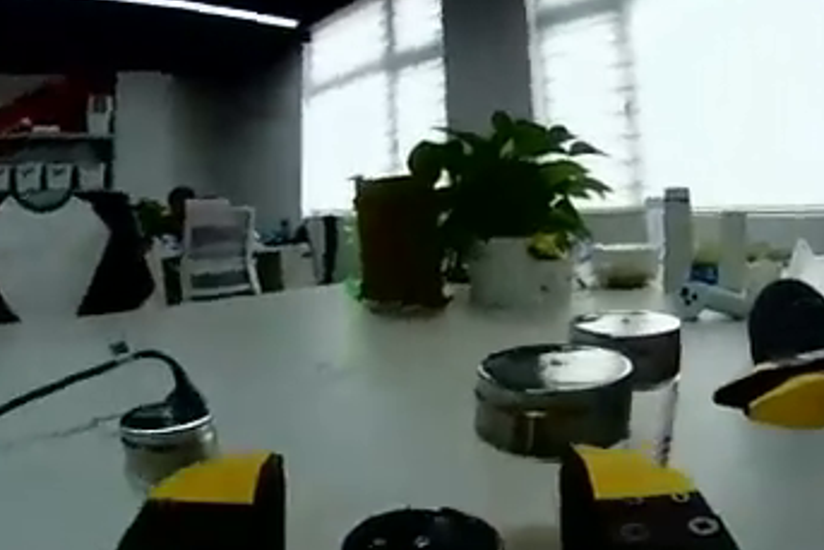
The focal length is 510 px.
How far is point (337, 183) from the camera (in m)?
4.12
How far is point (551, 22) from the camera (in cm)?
268.4
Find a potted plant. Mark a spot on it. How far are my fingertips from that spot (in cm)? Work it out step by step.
Where the fingertips would meet: pixel (416, 426), depth ≈ 12.4 cm
Potted plant: pixel (510, 183), depth ≈ 91.9 cm
Ahead = object depth - fingertip depth = 91.9 - 12.4 = 79.5 cm
Right of the fingertips ≈ 15.8 cm
Down from the fingertips ≈ -13.9 cm
Distance = √(ahead² + right² + down²) = √(79.5² + 15.8² + (-13.9)²) = 82.2 cm
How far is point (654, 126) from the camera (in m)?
2.31
